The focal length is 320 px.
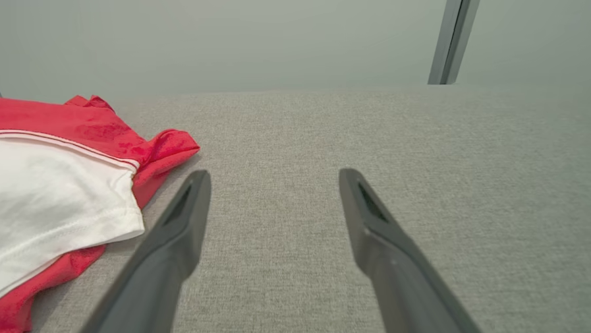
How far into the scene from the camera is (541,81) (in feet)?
2.36

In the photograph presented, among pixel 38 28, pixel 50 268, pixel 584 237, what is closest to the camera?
pixel 50 268

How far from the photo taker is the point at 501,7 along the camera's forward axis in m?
0.62

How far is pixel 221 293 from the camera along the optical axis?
184mm

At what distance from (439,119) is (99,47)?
662mm

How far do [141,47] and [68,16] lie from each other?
148mm

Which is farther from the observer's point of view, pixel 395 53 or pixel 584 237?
pixel 395 53

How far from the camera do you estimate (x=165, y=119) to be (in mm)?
358

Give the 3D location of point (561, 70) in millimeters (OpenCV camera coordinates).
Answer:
(586, -212, 702)

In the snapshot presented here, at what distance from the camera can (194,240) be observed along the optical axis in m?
0.08

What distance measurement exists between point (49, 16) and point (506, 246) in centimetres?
81.1

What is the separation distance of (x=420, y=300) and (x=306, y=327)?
12.0 centimetres

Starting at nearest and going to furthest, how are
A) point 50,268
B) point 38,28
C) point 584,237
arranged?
point 50,268 < point 584,237 < point 38,28

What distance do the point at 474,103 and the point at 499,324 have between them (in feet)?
0.88

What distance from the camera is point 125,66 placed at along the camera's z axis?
66.2cm

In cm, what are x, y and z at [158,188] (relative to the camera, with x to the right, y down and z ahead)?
(-11.0, 1.8, 25.4)

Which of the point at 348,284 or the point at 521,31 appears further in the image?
the point at 521,31

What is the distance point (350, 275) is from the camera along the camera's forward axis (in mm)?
190

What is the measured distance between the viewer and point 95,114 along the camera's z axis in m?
0.26

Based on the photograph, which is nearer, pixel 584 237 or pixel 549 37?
pixel 584 237

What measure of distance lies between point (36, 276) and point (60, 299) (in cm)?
2.2

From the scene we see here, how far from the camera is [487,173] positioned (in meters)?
0.26

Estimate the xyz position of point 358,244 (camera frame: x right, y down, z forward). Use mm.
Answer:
(16, 20, 84)
